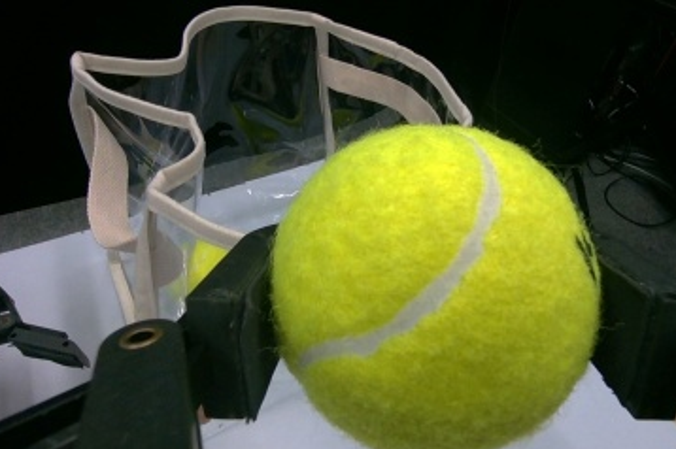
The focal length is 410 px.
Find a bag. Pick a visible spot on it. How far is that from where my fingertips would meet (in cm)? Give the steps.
Where the fingertips would meet: pixel (422, 249), depth ≈ 11.2 cm
Bag: pixel (212, 127), depth ≈ 38.2 cm
Ahead = object depth - fingertip depth = 38.2 - 11.2 = 27.0 cm
Right of the fingertips ≈ -17.5 cm
Down from the fingertips ≈ -9.9 cm
Total distance = √(ahead² + right² + down²) = √(27.0² + (-17.5)² + (-9.9)²) = 33.7 cm
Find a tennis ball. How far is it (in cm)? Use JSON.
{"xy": [437, 268], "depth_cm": 6.1}
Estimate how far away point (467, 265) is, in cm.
6.1
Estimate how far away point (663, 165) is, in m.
1.678
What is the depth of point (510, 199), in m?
0.065
